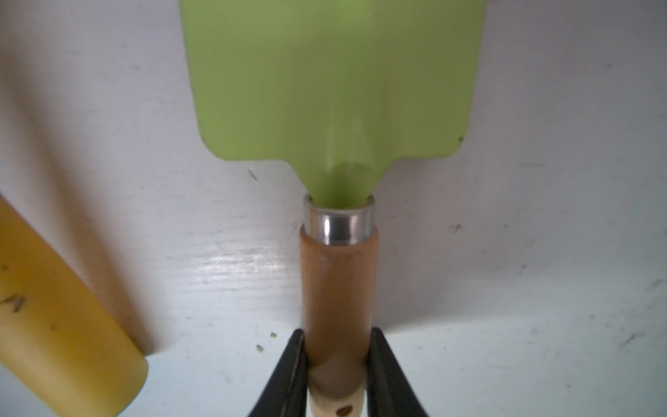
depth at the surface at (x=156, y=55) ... 6.2 centimeters
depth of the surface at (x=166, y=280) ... 8.7 centimeters
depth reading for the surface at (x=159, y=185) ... 7.4 centimeters
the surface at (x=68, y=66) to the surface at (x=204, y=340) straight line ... 9.6 centimeters
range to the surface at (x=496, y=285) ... 8.8 centimeters
